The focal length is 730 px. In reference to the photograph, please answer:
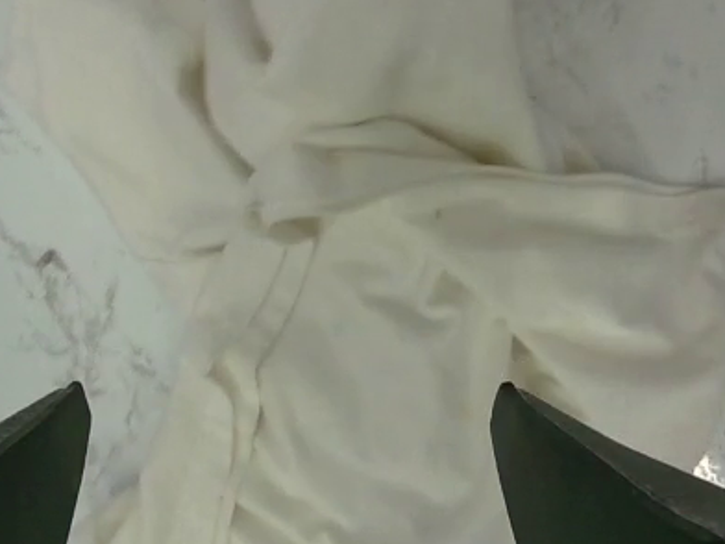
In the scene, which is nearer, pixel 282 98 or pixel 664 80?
pixel 282 98

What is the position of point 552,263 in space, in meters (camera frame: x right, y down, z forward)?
(0.079, -0.003, 0.313)

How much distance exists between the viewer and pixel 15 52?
0.387 m

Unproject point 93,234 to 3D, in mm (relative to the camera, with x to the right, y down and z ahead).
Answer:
(-144, -20, 376)

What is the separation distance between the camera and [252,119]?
0.266m

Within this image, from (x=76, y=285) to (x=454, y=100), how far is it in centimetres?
24.1

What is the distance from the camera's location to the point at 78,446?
13.8cm

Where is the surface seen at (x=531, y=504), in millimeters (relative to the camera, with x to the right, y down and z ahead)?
(29, 41, 127)

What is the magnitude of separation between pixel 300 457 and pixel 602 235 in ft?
0.556

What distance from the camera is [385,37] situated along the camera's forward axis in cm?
22.2

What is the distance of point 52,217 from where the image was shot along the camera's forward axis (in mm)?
383

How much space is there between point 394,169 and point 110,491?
0.244 meters

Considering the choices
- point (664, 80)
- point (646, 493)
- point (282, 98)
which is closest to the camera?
point (646, 493)

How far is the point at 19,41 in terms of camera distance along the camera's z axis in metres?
0.380

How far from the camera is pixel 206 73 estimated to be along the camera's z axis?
313mm

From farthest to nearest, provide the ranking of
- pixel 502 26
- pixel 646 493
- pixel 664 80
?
pixel 664 80 > pixel 502 26 > pixel 646 493

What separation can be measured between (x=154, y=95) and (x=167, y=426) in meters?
0.165

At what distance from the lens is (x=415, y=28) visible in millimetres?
218

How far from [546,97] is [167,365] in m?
0.221

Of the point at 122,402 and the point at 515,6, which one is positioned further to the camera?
the point at 122,402

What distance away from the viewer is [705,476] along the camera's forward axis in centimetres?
30.0

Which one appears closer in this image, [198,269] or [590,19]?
[590,19]

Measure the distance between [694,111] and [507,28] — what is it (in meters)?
0.124
